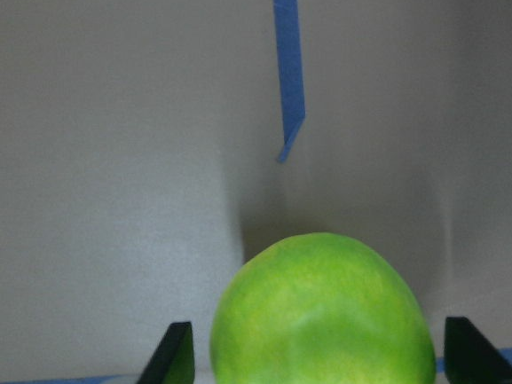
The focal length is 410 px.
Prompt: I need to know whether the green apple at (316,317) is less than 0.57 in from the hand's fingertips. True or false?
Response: False

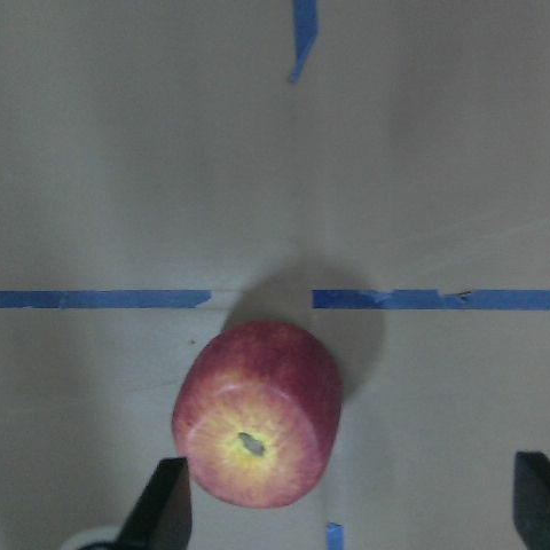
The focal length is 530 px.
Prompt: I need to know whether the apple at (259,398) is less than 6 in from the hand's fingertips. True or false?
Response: True

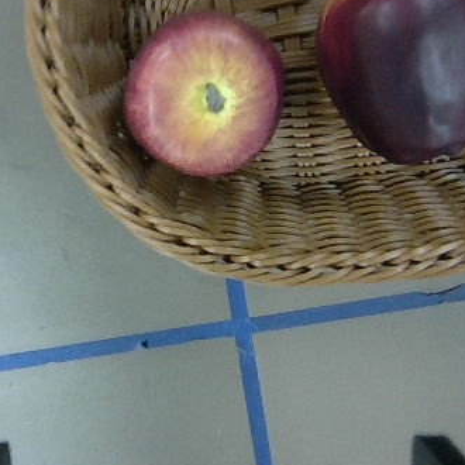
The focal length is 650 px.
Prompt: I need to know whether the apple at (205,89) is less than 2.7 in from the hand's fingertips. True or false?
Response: False

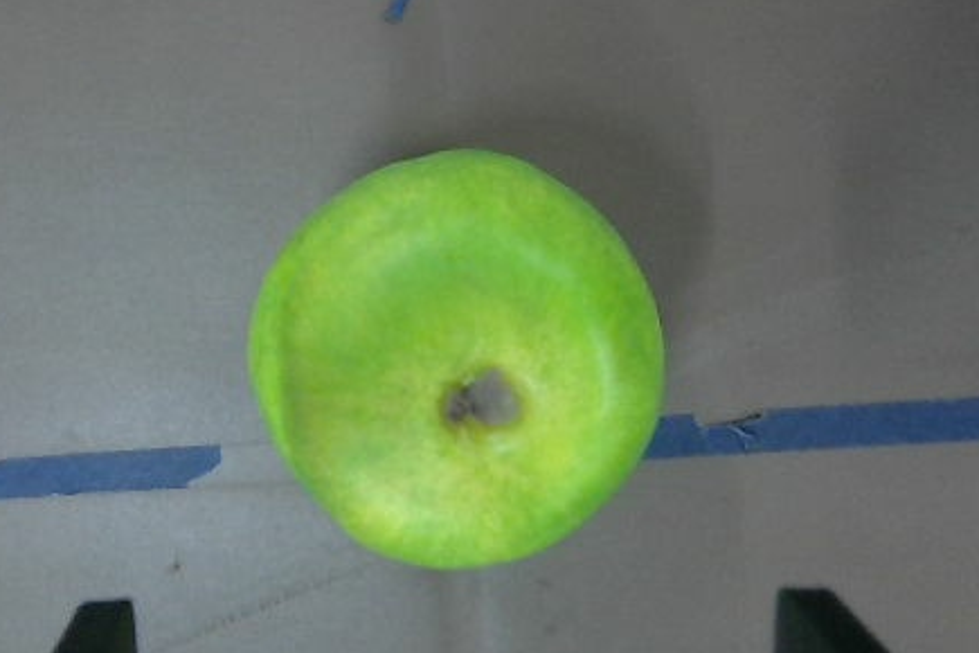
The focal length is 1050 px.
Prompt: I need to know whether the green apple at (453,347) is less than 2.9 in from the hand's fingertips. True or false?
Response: True

